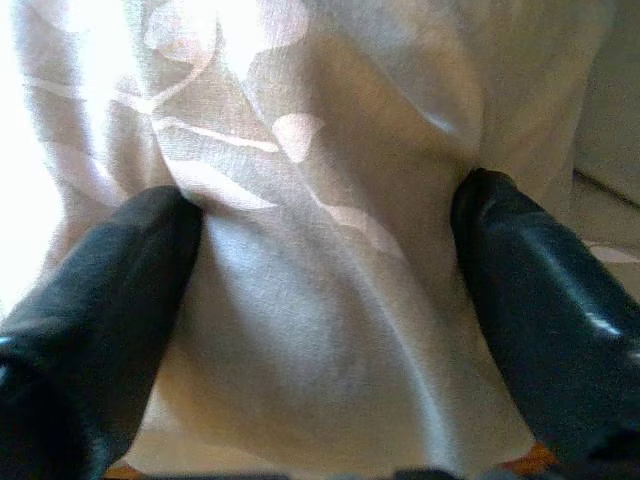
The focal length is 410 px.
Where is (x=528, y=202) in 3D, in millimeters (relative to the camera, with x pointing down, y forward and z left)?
(-6, 76, -40)

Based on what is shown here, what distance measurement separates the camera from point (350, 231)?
75 mm

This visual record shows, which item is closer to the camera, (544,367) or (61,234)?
(544,367)

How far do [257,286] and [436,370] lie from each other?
0.039 meters

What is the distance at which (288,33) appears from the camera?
0.221 feet

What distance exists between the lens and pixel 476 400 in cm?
7.9

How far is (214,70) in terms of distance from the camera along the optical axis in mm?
77

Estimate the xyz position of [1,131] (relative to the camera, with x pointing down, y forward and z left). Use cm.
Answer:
(-2.3, 8.8, 7.0)

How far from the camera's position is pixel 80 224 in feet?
0.292

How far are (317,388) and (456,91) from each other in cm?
6.5

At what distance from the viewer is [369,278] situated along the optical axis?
76 millimetres

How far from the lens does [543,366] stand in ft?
0.212

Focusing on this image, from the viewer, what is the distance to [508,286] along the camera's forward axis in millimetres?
73

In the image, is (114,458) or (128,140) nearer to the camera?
(114,458)

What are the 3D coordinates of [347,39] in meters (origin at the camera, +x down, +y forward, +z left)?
(-0.034, 0.069, -0.005)

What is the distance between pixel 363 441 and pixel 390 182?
5.4 cm

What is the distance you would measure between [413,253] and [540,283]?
0.083 ft

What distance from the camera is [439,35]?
0.238ft

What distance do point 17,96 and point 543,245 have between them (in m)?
0.109

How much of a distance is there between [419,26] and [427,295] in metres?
0.050
